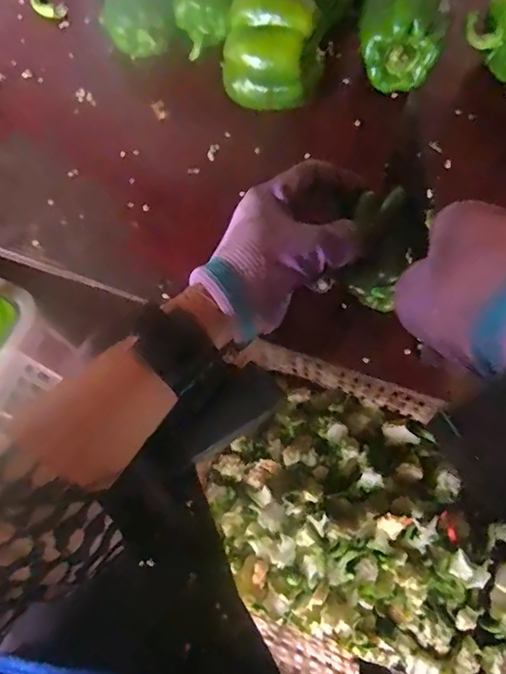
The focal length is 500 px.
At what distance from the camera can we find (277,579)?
0.61 meters

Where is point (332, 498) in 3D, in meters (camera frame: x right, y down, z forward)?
(0.102, 0.206, 0.618)

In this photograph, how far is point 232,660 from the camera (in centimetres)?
32.7

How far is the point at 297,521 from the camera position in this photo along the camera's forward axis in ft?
2.03

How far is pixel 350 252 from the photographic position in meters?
0.31

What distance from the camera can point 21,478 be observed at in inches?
9.54

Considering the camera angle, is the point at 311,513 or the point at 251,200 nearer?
the point at 251,200

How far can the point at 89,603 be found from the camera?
0.32 metres

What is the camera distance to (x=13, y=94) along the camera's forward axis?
48.3cm

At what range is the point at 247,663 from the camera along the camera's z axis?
0.33 m

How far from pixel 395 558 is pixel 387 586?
3.5 cm

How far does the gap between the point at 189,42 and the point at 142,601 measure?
0.46 m

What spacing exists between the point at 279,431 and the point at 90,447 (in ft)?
1.56

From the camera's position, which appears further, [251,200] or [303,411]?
[303,411]

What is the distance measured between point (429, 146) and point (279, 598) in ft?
1.74

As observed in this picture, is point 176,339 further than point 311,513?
No

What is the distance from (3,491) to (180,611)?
0.539 ft

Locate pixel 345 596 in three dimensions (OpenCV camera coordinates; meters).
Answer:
(0.114, 0.322, 0.595)

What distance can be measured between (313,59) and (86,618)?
1.431 ft

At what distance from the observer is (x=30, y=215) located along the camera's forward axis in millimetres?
419

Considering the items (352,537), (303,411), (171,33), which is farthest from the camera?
(303,411)

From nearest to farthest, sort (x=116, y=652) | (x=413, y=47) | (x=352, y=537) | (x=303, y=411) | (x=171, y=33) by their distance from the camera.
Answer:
(x=116, y=652) < (x=413, y=47) < (x=171, y=33) < (x=352, y=537) < (x=303, y=411)

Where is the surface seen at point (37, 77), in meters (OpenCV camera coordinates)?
(-0.196, -0.236, 0.488)
